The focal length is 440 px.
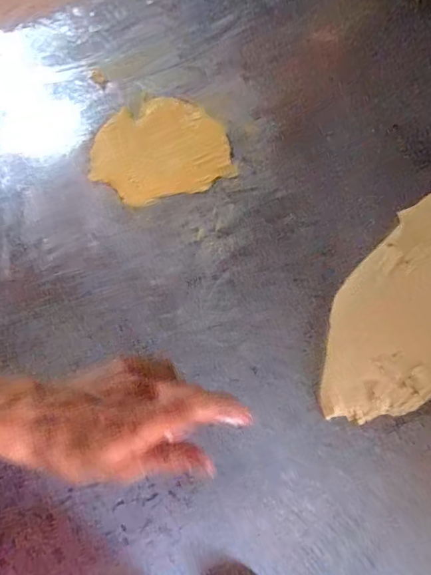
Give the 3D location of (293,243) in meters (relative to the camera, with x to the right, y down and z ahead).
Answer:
(0.069, -0.039, 0.389)

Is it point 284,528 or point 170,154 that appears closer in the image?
point 284,528

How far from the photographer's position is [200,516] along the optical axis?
31.7 cm

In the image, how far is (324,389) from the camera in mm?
342

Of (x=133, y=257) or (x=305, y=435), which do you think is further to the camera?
(x=133, y=257)

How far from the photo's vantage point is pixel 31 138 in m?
0.430

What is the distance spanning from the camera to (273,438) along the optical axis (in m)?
0.333

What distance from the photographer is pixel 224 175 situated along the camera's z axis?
1.349 feet

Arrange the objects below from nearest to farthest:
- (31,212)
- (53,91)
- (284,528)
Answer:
(284,528) < (31,212) < (53,91)

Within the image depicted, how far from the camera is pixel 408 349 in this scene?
35.0 centimetres

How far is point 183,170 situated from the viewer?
40.9 centimetres

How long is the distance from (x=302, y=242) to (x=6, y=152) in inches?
11.66

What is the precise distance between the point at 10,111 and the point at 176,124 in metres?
0.173

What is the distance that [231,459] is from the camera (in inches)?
12.93

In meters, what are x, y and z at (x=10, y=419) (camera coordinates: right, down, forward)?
(-0.130, 0.084, 0.279)

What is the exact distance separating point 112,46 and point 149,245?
0.238 meters

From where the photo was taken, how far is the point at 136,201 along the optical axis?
403mm

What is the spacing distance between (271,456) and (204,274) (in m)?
0.155

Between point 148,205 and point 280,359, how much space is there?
0.590ft

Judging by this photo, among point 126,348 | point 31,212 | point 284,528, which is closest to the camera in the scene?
point 284,528

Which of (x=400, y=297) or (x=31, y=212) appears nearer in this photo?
(x=400, y=297)

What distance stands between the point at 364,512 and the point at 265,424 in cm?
9.0

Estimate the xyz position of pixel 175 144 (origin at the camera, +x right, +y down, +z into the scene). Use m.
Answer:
(-0.038, -0.135, 0.416)
